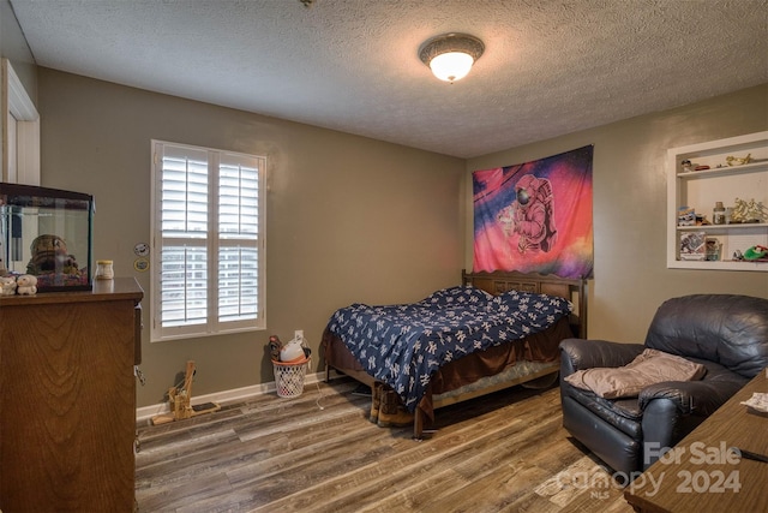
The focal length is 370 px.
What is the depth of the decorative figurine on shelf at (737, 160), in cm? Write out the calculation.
Edges: (725, 161), (752, 158)
Actual size ≈ 21.2 cm
Apparent size = sqrt((752 - 725)^2 + (161 - 158)^2) = 27 px
Depth = focal length * actual size / apparent size = 370 * 21.2 / 27 = 290.5 cm
